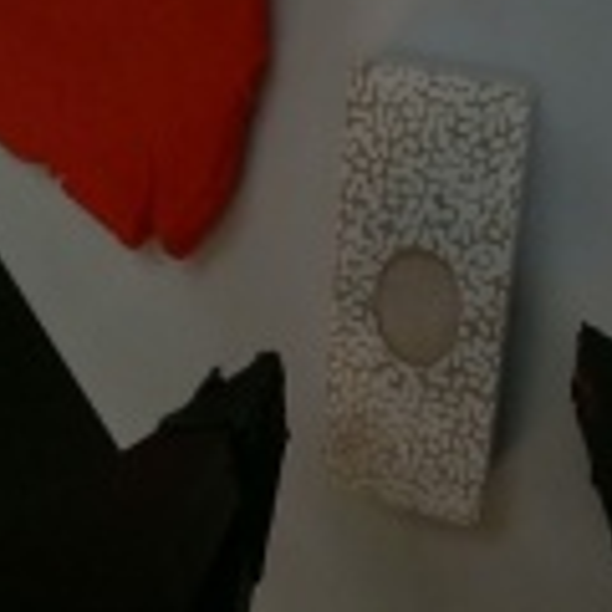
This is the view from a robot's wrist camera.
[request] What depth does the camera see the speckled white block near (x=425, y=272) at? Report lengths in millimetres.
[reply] 166 millimetres.
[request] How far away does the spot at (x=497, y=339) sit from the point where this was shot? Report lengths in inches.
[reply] 6.4 inches.
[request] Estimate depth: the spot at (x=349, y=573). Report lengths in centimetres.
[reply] 20.7 centimetres.
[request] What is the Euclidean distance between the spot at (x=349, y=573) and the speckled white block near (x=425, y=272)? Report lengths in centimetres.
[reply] 7.1 centimetres.
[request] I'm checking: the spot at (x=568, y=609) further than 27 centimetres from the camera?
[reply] No.
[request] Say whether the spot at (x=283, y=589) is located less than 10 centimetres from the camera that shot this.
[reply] No.
